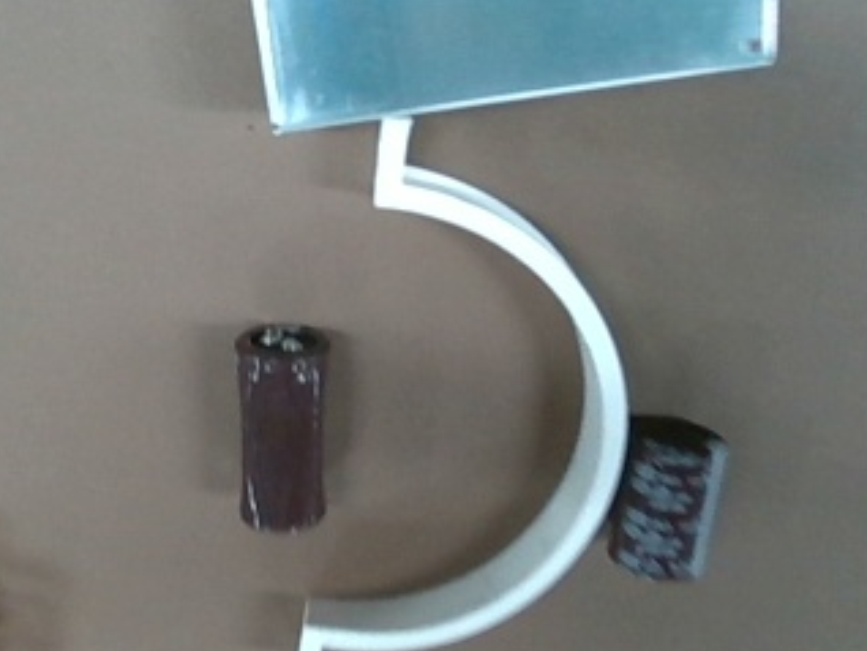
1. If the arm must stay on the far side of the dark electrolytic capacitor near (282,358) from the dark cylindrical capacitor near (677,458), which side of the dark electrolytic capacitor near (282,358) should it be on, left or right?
left
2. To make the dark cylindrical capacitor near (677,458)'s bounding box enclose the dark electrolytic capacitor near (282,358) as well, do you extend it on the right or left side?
left
